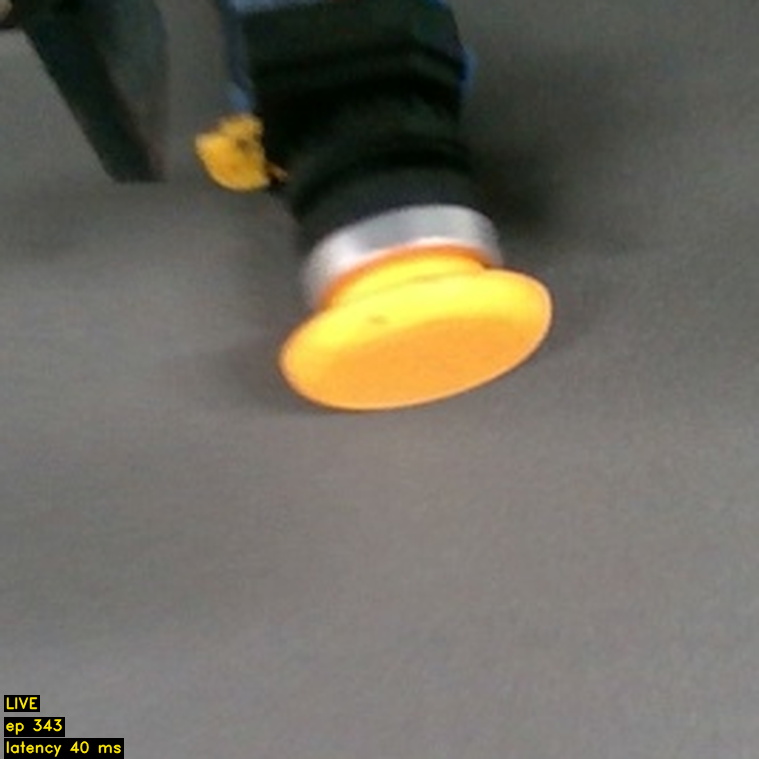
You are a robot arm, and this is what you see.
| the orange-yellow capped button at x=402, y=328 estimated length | 4 cm |
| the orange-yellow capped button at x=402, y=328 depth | 15 cm |
